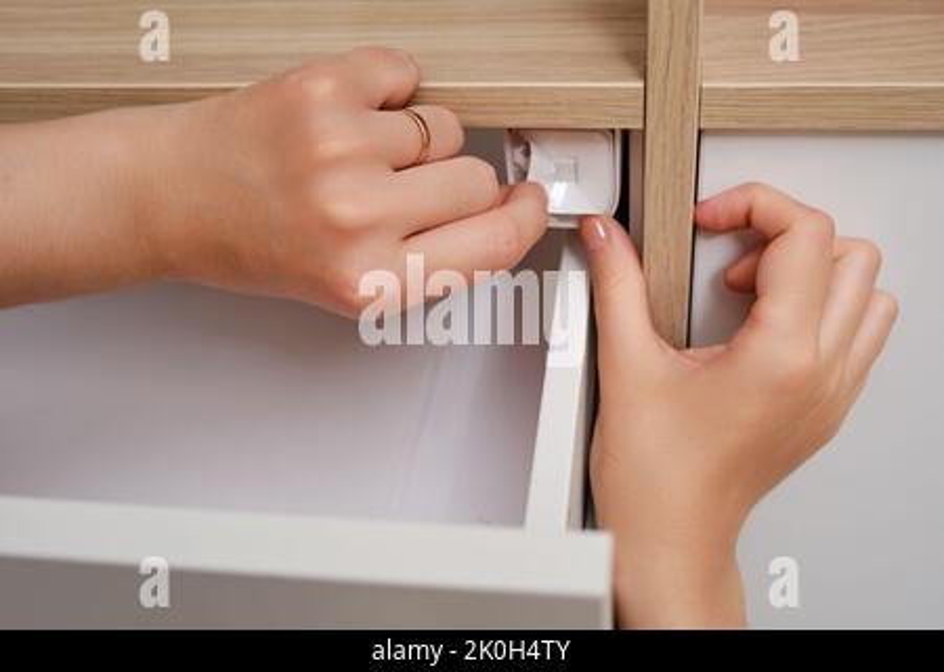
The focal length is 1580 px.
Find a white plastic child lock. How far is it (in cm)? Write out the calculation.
Location: (569, 171)
Opposite edges: (506, 145), (617, 190)
Size in the image = sqrt((617 - 506)^2 + (190 - 145)^2) = 120 px
Physical size: about 4.1 cm
Depth = focal length * physical size / size in the image = 1580 * 4.1 / 120 = 54.0 cm
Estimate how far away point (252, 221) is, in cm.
49.8
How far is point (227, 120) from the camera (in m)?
0.500
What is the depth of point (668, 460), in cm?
50.8
